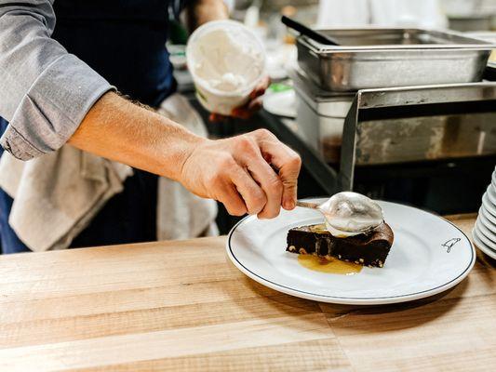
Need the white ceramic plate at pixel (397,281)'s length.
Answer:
Around 0.273 metres long.
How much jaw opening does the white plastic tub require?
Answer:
About 0.118 metres, judging by the image.
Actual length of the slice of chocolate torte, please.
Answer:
0.117 metres or so.
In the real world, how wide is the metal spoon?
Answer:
Best guess: 0.047 metres.
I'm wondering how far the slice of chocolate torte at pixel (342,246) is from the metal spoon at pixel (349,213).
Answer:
roughly 0.039 metres
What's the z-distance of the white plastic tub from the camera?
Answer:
Roughly 1.196 metres from the viewpoint.
